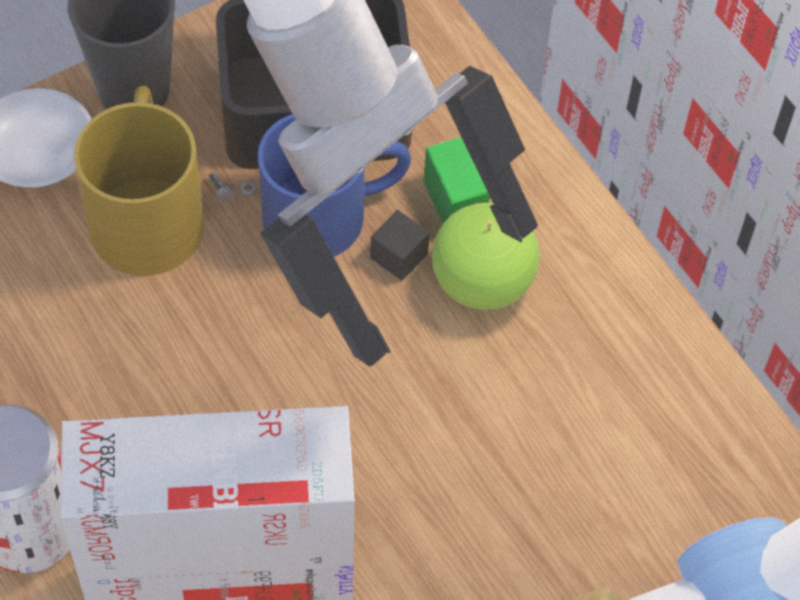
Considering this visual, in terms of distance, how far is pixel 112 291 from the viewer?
141.0cm

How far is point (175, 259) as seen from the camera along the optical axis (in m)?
1.411

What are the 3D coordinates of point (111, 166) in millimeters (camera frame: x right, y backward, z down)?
(-207, -1423, -96)

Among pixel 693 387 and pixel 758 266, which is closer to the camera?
pixel 693 387

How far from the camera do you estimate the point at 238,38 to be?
148.9 centimetres

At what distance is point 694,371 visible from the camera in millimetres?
1389

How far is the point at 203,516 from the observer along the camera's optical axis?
1.122 meters

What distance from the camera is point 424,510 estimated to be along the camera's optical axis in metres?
1.331

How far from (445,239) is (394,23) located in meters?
0.200

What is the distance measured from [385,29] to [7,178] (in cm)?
30.2

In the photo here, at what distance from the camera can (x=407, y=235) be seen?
140.4 cm

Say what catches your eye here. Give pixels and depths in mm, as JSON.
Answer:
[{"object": "bolt", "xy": [222, 190], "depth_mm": 1438}, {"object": "cup", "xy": [125, 60], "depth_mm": 1407}]

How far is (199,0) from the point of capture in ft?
8.105

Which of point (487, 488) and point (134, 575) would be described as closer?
point (134, 575)

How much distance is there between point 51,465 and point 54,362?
182mm

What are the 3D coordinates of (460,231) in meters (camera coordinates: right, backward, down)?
(0.042, -1.365, -0.047)

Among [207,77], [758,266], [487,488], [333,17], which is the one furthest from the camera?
[758,266]

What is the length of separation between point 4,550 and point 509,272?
1.261 feet
